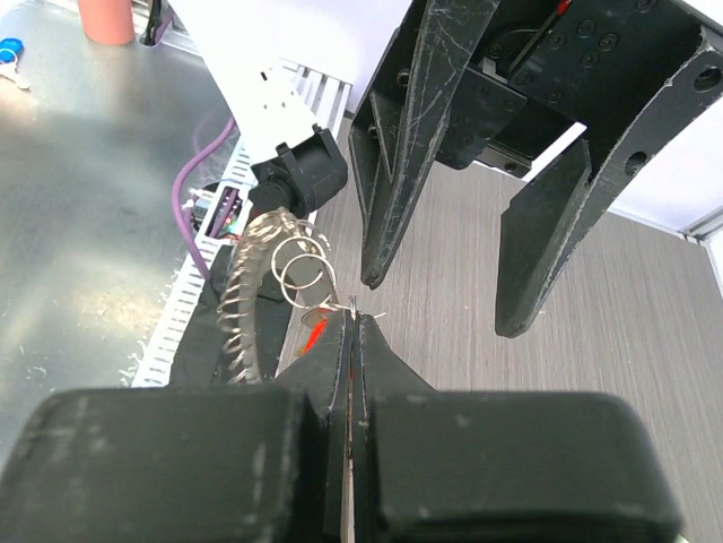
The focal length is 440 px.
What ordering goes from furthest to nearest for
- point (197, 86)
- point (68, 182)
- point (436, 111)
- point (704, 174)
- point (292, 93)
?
point (704, 174) → point (197, 86) → point (68, 182) → point (292, 93) → point (436, 111)

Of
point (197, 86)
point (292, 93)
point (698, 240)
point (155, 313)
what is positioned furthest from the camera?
point (698, 240)

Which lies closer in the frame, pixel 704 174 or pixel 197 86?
pixel 197 86

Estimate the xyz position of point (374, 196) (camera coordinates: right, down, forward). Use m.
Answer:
(0.005, -0.031, 0.181)

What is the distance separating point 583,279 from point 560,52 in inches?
22.63

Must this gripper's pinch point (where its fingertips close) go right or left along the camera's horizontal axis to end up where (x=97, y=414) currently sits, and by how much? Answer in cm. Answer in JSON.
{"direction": "left", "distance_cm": 1.7}

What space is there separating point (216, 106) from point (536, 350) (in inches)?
21.19

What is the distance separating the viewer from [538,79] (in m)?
0.166

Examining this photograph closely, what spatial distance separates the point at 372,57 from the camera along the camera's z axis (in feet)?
2.201

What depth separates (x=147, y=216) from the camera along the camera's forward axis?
49.7 centimetres

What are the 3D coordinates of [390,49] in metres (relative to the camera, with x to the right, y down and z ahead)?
(0.010, -0.083, 0.165)

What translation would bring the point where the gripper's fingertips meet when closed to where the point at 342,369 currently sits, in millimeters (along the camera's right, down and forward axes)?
(-2, 3, -55)

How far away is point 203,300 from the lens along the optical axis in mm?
467

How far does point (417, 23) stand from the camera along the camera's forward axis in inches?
6.08

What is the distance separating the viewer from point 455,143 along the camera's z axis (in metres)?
0.197

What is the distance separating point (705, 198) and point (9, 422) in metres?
1.038

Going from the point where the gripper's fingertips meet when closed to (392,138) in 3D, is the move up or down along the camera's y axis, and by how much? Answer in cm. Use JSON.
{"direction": "up", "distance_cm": 7.0}

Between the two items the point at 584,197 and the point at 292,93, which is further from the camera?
the point at 292,93

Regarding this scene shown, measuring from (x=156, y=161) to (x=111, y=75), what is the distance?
154mm

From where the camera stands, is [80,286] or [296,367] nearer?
[296,367]

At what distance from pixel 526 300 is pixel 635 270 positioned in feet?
2.132

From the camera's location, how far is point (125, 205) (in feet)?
1.626

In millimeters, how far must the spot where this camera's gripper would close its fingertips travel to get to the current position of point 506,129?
115

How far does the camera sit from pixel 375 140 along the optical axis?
0.639 ft

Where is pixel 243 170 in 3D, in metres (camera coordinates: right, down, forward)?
(-0.154, -0.129, 0.569)

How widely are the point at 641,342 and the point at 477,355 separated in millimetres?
279

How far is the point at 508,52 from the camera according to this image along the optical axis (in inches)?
6.42
